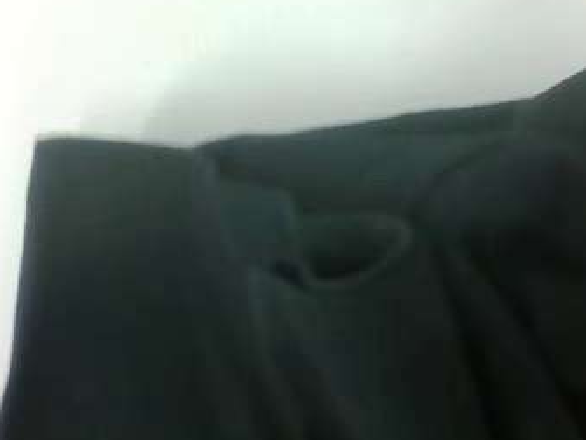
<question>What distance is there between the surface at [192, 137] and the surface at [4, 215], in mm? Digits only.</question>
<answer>108</answer>
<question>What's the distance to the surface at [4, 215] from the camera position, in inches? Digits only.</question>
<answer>16.7</answer>
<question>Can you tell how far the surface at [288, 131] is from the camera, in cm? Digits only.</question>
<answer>32.9</answer>
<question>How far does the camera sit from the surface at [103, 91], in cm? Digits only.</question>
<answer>40.0</answer>
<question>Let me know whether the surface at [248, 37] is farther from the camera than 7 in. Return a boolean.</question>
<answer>True</answer>
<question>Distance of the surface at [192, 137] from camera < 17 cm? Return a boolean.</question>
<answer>False</answer>
